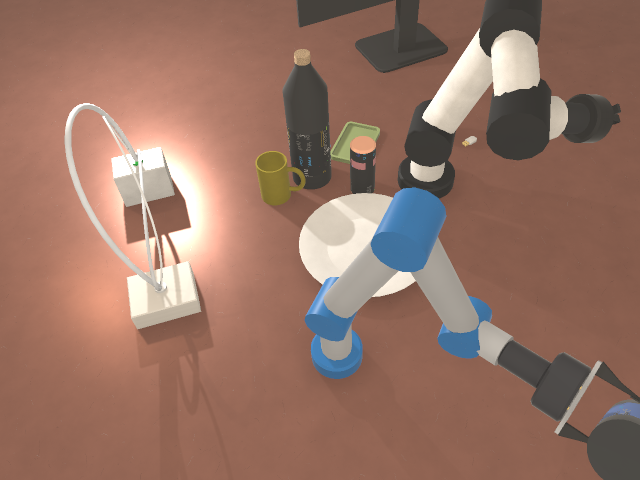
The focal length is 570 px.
the can at [362, 165] distance from viewpoint (inches): 45.6
front-most of the monitor at [383, 43], the bottle at [308, 122]: bottle
camera depth of the mug at [277, 180] (inches): 46.5
the point at [387, 241] depth from viewpoint (inches): 25.2
extra depth of the point at [351, 210] over the point at [534, 358] (inches): 14.5
